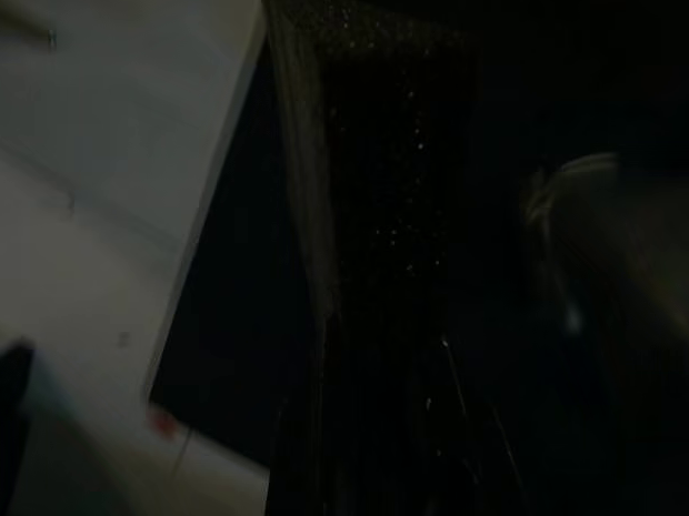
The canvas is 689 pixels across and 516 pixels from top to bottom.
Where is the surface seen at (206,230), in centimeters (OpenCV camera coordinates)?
(-15.3, -3.1, 50.4)

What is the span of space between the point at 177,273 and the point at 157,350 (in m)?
0.12

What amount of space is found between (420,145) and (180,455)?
701 millimetres

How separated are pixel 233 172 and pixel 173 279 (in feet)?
0.51

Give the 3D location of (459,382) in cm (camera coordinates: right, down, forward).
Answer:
(2.1, 2.3, 8.4)

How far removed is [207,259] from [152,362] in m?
0.18

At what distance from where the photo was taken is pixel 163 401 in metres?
0.62

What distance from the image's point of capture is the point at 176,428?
0.63 metres

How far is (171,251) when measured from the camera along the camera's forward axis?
0.52m

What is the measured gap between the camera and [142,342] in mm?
583

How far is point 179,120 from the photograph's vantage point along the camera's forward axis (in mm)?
468

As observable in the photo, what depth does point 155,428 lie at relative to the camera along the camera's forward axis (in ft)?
2.13

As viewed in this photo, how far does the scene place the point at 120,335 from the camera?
59.1 centimetres

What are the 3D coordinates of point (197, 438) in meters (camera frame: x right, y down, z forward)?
(-0.203, 0.251, 0.627)

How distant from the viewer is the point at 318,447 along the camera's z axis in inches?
2.81

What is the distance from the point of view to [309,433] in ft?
0.24

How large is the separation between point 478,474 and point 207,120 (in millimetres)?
458
